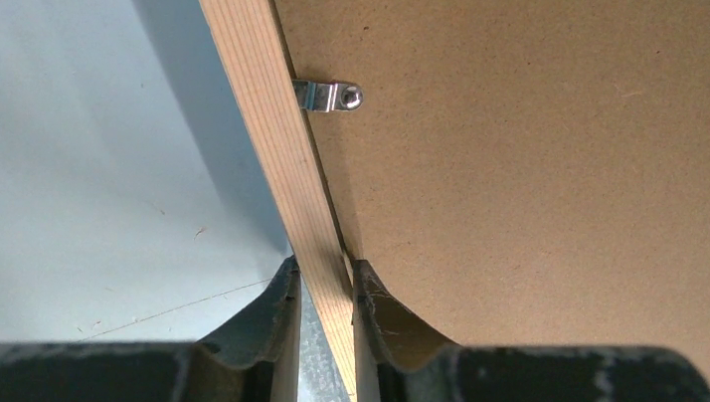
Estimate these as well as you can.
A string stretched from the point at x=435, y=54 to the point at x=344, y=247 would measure 71 mm.
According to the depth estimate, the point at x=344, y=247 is 155 mm from the camera.
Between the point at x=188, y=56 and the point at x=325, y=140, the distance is 46 mm.
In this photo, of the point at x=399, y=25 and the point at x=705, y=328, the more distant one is the point at x=705, y=328.
